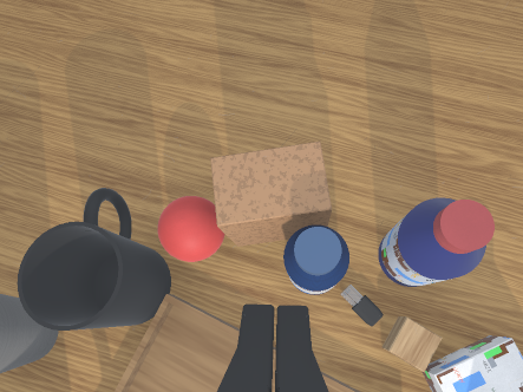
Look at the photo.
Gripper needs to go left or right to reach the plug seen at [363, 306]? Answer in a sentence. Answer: To center on the plug seen at [363, 306], the arm must translate right.
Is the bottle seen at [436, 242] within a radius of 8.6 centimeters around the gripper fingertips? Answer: no
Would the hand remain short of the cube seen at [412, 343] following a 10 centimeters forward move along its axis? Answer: yes
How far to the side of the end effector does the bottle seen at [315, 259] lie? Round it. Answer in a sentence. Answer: To be in line with the bottle seen at [315, 259], the fingertips should slide 2 centimeters to the right.
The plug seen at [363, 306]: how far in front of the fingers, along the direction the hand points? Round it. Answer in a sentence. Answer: The axial distance from the jaws to the plug seen at [363, 306] is 16 centimeters.
